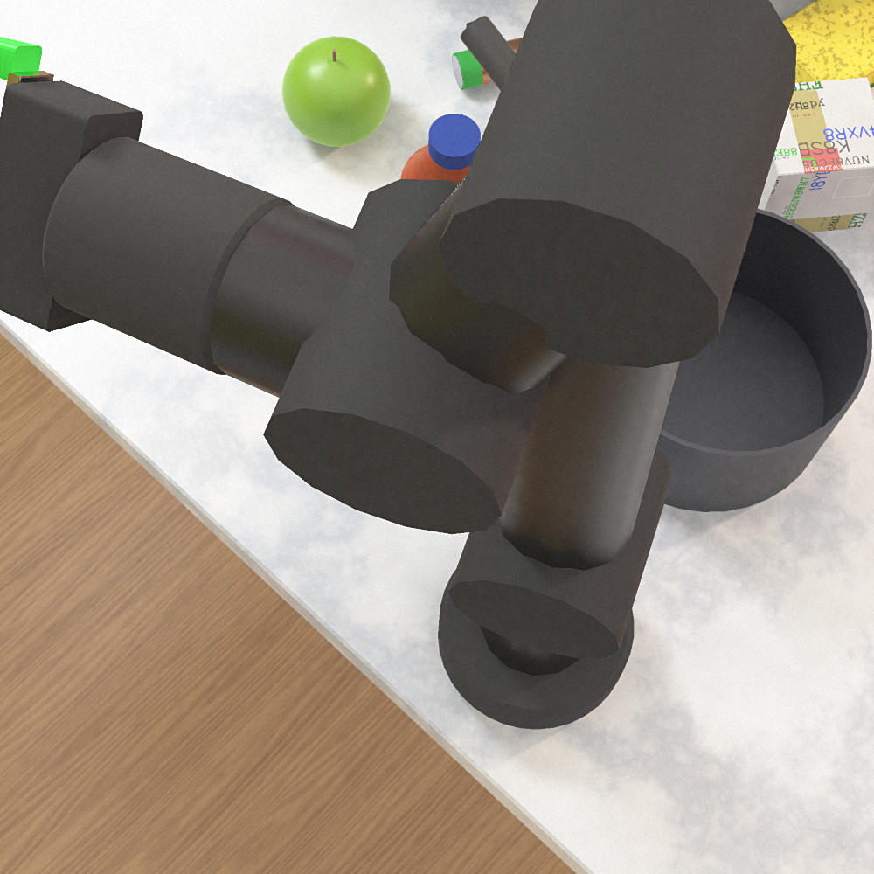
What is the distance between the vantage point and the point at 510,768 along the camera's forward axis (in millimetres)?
894

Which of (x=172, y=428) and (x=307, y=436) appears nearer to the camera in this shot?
(x=307, y=436)

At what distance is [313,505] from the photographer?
3.143 feet

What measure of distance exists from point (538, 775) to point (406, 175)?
363 mm

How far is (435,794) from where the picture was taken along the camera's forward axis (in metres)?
1.658

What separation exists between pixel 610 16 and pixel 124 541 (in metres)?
1.402

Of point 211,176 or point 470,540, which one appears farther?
point 470,540

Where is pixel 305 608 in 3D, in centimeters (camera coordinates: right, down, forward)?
(-8.0, 10.4, 93.3)

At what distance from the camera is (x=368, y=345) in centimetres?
50.4

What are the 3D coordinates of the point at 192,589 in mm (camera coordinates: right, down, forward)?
(-278, 174, 1745)

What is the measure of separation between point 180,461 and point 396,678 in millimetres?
196

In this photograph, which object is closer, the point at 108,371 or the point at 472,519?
the point at 472,519

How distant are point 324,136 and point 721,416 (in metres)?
0.323

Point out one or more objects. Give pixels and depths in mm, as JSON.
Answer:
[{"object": "box", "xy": [824, 157], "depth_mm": 983}]

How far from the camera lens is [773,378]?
99.8 cm

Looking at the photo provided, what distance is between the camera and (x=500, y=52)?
95.5 cm

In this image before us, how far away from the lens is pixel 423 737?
66.26 inches

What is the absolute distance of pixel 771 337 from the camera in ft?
3.314
